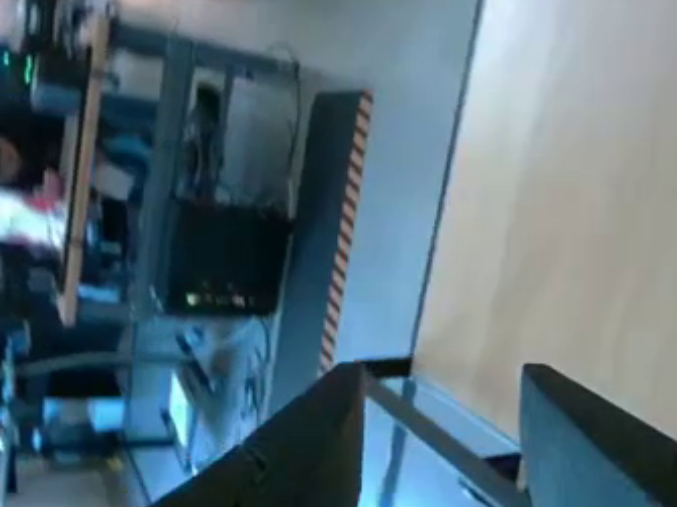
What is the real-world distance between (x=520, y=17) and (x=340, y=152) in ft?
7.728

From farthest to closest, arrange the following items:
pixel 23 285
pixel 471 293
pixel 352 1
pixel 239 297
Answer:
pixel 23 285 > pixel 239 297 > pixel 352 1 > pixel 471 293

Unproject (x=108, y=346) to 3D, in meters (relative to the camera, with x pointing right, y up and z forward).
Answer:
(-1.321, -0.540, 3.867)

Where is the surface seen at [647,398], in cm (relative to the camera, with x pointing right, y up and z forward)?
(10.0, -4.7, 20.1)

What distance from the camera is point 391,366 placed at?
1.007 ft

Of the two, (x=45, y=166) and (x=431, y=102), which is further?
(x=45, y=166)

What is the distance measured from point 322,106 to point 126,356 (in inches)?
77.01

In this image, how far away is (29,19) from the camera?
2.738m

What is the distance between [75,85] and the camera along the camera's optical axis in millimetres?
2581

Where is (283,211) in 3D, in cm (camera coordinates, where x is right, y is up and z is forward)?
(-24.1, 19.0, 301.5)

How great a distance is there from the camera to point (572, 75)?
243 millimetres

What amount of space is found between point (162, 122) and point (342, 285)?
1121 millimetres

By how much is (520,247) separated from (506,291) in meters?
0.019

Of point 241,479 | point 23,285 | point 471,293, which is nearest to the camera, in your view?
point 241,479

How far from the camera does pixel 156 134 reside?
2.927 meters

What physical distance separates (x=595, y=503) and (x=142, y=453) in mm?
4324

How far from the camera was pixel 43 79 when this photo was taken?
2.576m

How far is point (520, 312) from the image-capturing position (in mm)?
255

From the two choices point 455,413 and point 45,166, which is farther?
point 45,166

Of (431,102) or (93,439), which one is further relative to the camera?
(93,439)

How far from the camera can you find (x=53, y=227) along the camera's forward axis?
2.956 meters

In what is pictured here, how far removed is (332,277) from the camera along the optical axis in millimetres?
2559

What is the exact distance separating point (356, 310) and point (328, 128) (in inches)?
31.41
